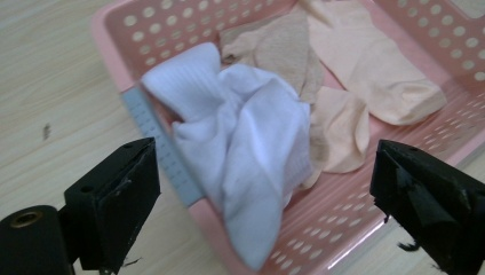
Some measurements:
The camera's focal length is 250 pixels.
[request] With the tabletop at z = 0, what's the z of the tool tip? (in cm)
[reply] 11.1 cm.
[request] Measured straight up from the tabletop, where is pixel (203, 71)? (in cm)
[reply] 7.1 cm.
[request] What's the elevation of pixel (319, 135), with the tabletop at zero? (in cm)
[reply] 1.7 cm.
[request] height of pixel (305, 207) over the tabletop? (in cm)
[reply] 0.0 cm.
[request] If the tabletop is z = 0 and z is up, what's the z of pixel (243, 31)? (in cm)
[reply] 2.1 cm.
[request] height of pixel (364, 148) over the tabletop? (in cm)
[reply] 1.6 cm.
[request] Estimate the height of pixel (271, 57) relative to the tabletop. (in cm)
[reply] 2.8 cm.
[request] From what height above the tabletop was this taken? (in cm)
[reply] 22.1 cm.
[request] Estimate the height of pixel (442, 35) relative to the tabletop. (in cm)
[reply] 2.8 cm.
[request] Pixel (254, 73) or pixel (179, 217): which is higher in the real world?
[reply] Pixel (254, 73).
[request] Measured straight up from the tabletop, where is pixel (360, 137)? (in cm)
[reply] 1.5 cm.
